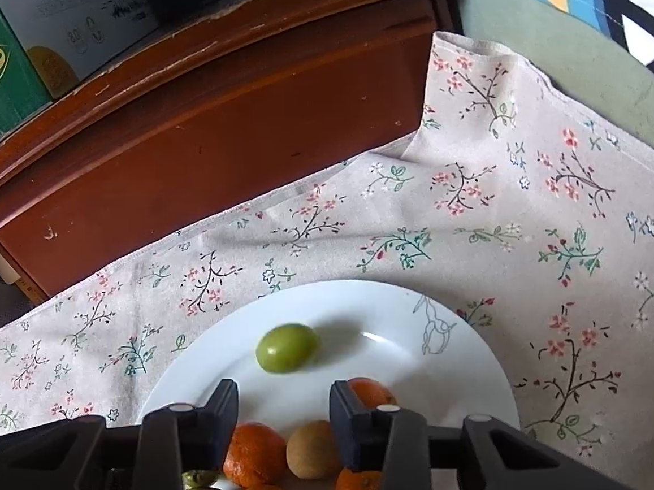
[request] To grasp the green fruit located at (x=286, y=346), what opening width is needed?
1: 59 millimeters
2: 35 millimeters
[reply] 2
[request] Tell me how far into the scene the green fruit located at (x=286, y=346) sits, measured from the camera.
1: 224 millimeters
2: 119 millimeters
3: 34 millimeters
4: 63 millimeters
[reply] 1
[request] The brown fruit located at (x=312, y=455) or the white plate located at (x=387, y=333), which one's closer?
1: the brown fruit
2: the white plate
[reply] 1
